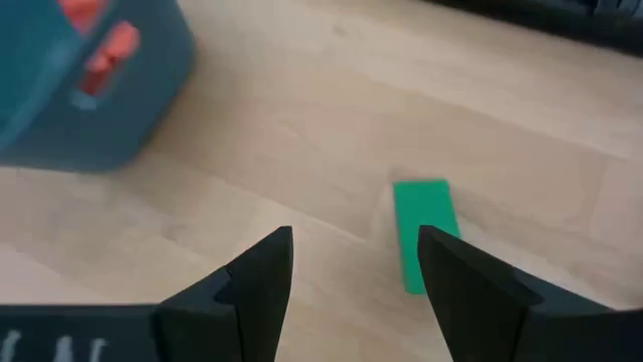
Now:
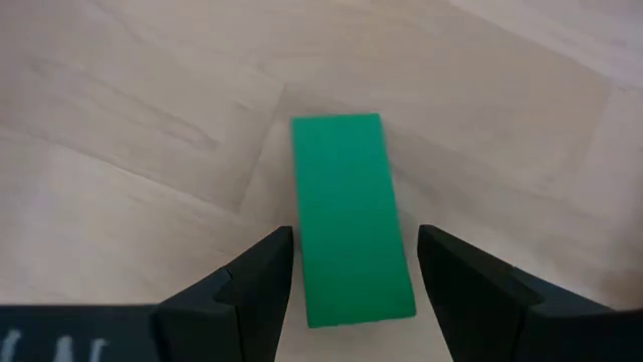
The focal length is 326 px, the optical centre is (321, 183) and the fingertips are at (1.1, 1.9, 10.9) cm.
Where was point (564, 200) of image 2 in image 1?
[585, 235]
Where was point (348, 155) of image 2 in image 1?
[430, 202]
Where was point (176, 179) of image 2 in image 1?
[330, 218]
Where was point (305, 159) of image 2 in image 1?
[405, 205]
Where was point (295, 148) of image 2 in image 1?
[396, 200]
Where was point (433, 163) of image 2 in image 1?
[488, 210]
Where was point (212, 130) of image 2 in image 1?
[350, 190]
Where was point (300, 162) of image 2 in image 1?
[402, 206]
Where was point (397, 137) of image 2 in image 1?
[460, 194]
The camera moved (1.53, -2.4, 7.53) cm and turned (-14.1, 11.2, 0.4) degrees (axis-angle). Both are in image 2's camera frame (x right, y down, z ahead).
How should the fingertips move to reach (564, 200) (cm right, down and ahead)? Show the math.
Same point in image 1: (585, 235)
Lens distortion: small
Without the rotation = (585, 235) rotated by (14.1, -11.2, -0.4) degrees = (491, 151)
Shift in x = 491 - 564 = -73 px
Pixels from centre = 491 - 321 = 170 px
Depth = (focal length * move right - pixels from centre * move ahead) / shift = (326 * 1.53 - 170 * 7.53) / (-73) = (498.78 - 1280.1) / (-73) = -781.32 / (-73) = 10.7 cm
Right of the camera = (x - centre x) * depth / focal length = (564 - 321) * 10.7 / 326 = 8.0 cm
Down from the camera = (y - centre y) * depth / focal length = (200 - 183) * 10.7 / 326 = 0.6 cm
Offset = (right, down, depth) - fingertips = (8.0, 0.6, 10.7) - (1.1, 1.9, 10.9) = (6.9, -1.3, -0.2) cm
Between the fingers? no
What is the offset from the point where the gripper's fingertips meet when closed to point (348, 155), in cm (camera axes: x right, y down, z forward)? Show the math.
Same point in image 1: (430, 202)
Lens distortion: small
Without the rotation = (430, 202) rotated by (14.1, -11.2, -0.4) degrees = (363, 121)
Shift in y = 121 - 155 = -34 px
Pixels from centre = 121 - 183 = -62 px
Depth = (focal length * move down - pixels from centre * move ahead) / shift = (326 * (-2.4) - (-62) * 7.53) / (-34) = (-782.4 - (-466.86)) / (-34) = -315.54 / (-34) = 9.3 cm
Right of the camera = (x - centre x) * depth / focal length = (348 - 321) * 9.3 / 326 = 0.8 cm
Down from the camera = (y - centre y) * depth / focal length = (155 - 183) * 9.3 / 326 = -0.8 cm
Offset = (right, down, depth) - fingertips = (0.8, -0.8, 9.3) - (1.1, 1.9, 10.9) = (-0.3, -2.7, -1.6) cm
Between the fingers? no
